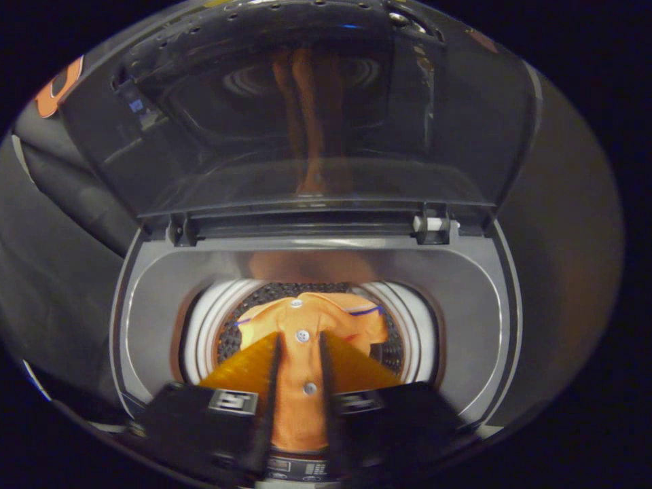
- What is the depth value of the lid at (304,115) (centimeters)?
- 11.5 cm
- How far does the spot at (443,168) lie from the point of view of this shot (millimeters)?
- 143 mm
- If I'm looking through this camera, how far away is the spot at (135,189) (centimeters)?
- 14.4 cm
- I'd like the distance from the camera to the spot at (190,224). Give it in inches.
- 6.2 in
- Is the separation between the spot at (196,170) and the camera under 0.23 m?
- yep
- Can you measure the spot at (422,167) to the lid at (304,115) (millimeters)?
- 95 mm
